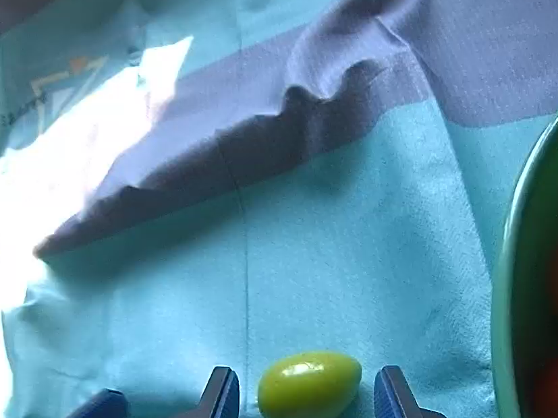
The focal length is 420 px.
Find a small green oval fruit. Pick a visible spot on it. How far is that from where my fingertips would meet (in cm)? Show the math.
Where the fingertips would meet: at (309, 385), depth ≈ 12.9 cm
Small green oval fruit: at (309, 398), depth ≈ 16.1 cm
Forward = object depth - fingertip depth = 16.1 - 12.9 = 3.2 cm
Right of the fingertips ≈ 0.0 cm
Down from the fingertips ≈ 1.5 cm
Distance = sqrt(forward^2 + right^2 + down^2) = sqrt(3.2^2 + 0.0^2 + 1.5^2) = 3.5 cm
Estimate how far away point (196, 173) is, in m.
0.236
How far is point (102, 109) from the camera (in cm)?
35.2
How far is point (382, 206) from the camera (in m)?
0.192
